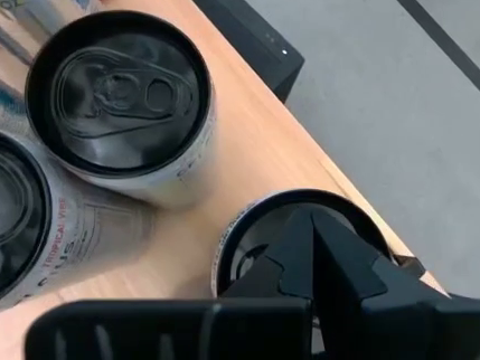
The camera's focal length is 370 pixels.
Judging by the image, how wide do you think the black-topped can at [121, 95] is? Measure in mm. Approximately 57 mm
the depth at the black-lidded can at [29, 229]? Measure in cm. Approximately 10 cm
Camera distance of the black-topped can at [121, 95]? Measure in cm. Approximately 11 cm
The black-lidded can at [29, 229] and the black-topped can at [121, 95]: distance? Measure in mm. Approximately 47 mm
